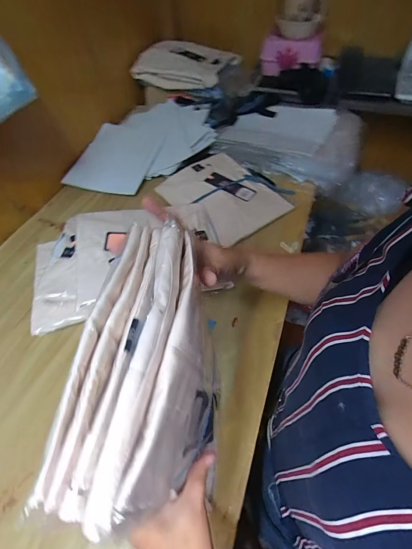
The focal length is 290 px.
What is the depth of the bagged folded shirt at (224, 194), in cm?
65.1
